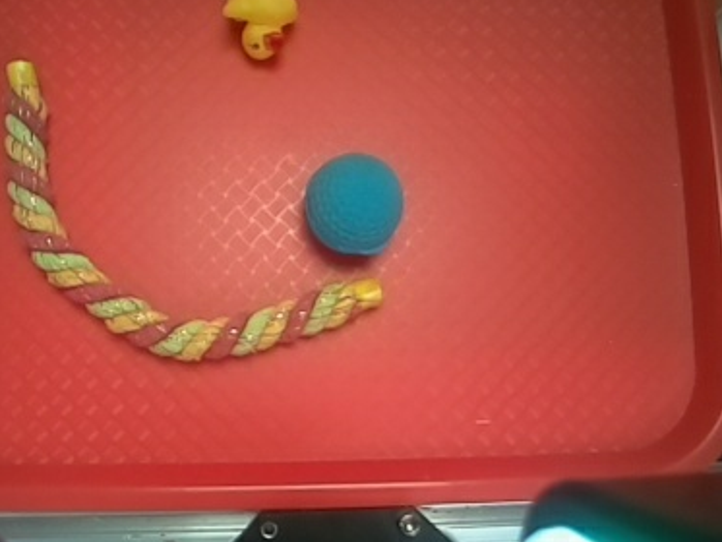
To pick up the blue ball at (353, 202), how wide is it across? Reply in plain English. Answer: roughly 40 mm
Camera distance of the yellow rubber duck at (260, 20)? Reply in plain English. Answer: Roughly 270 mm from the viewpoint.
How distant is the yellow rubber duck at (260, 20) from the red tray at (554, 361)? Reply in plain English. Answer: Roughly 197 mm in a straight line.
